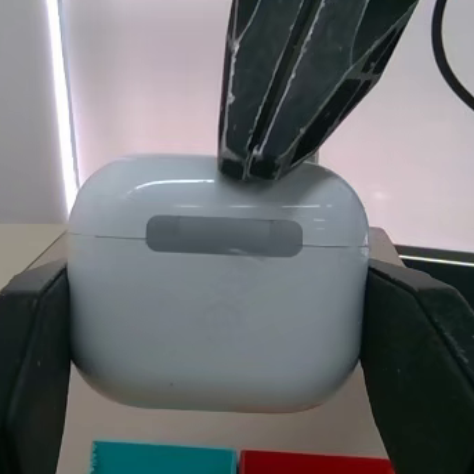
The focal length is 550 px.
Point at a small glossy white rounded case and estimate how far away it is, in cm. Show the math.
Pixel: (219, 288)
Endpoints: (69, 278), (364, 288)
Span in the image = sqrt((364 - 69)^2 + (288 - 278)^2) = 295 px
Physical span: about 4.8 cm
Distance from the camera = focal length * physical span / span in the image = 550 * 4.8 / 295 = 8.9 cm
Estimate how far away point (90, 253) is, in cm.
8.9
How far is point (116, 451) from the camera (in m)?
0.263
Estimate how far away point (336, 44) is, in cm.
7.9
